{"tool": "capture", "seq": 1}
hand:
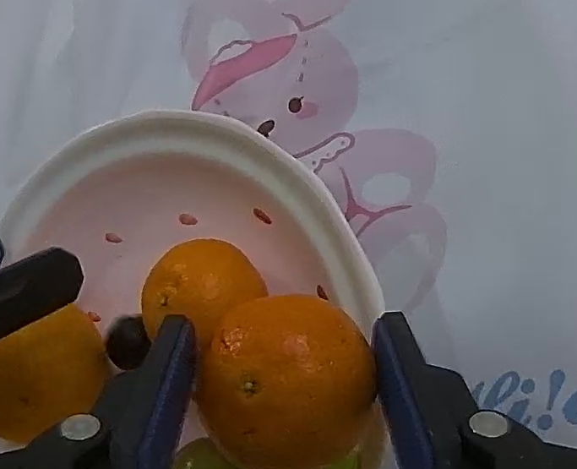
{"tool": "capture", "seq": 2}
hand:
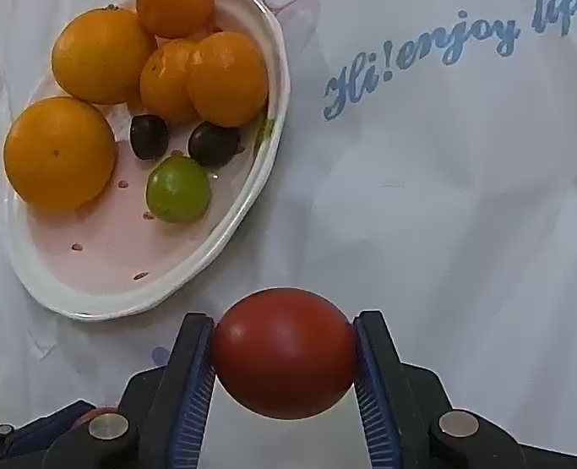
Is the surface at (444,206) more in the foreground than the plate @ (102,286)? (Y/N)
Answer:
Y.
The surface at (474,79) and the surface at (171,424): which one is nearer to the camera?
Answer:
The surface at (171,424).
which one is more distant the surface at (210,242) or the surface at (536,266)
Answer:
The surface at (210,242).
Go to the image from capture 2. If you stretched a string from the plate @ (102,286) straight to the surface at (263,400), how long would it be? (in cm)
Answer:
16.4 cm.
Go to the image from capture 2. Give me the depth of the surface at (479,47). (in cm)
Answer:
19.0 cm.
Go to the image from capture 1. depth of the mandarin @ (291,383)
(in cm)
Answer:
10.3 cm.
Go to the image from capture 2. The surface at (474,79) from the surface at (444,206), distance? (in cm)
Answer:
5.2 cm.
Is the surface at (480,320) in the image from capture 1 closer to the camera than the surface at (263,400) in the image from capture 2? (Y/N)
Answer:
N.
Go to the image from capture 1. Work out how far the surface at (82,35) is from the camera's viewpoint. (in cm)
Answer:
22.6 cm.
